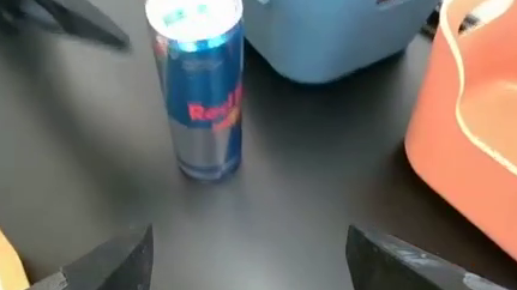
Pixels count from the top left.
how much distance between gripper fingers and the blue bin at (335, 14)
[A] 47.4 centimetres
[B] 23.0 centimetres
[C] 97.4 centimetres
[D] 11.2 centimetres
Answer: B
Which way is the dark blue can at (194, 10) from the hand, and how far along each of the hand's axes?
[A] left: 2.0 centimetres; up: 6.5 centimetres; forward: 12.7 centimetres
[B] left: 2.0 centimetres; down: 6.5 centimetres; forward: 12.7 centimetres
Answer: A
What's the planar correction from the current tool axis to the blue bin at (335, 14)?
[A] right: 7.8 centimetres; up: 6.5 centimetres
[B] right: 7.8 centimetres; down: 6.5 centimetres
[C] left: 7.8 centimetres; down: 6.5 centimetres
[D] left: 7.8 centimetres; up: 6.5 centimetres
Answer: A
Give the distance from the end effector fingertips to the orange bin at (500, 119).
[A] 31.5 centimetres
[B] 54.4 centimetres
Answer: A
